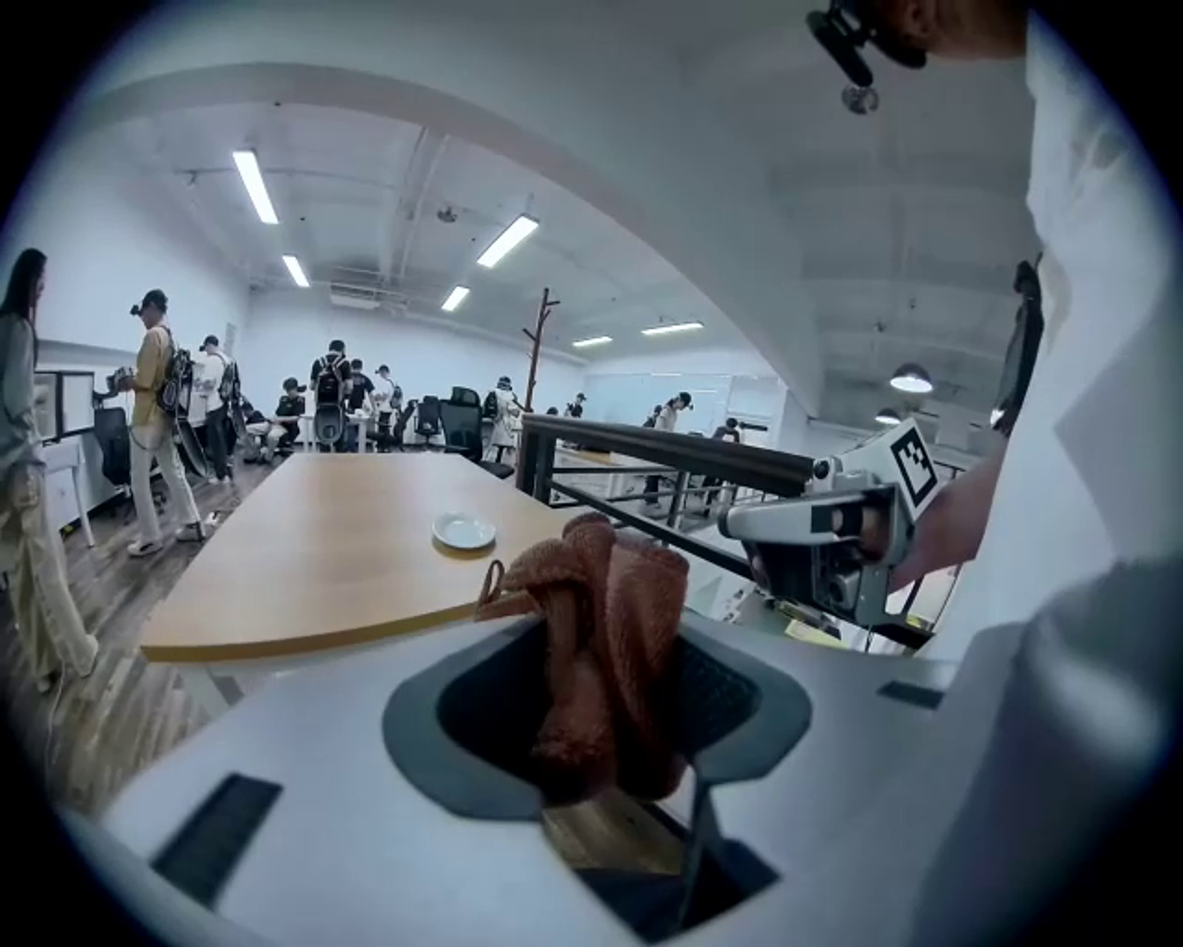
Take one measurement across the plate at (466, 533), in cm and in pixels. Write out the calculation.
Actual span: about 12.5 cm
Edges: (431, 532), (496, 532)
Span in the image = 496 - 431 = 65 px
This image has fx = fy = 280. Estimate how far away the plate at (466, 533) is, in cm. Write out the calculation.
Depth = focal length * actual span / span in the image = 280 * 12.5 / 65 = 53.8 cm
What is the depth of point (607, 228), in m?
2.452
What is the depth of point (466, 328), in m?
5.067
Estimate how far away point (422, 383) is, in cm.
456.3
